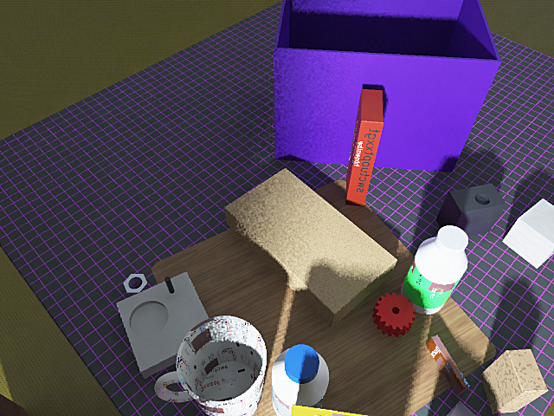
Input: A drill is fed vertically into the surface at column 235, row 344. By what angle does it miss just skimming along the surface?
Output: 4 degrees
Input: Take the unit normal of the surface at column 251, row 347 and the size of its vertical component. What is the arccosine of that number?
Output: 86 degrees
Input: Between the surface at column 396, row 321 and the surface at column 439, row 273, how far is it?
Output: 0.078 metres
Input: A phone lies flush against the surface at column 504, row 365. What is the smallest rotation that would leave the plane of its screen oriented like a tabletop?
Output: 90 degrees
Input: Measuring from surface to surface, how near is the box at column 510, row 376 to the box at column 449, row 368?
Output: 0.024 metres
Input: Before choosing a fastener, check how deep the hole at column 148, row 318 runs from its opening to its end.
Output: 0.007 metres
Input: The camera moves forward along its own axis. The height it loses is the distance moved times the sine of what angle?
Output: 52 degrees
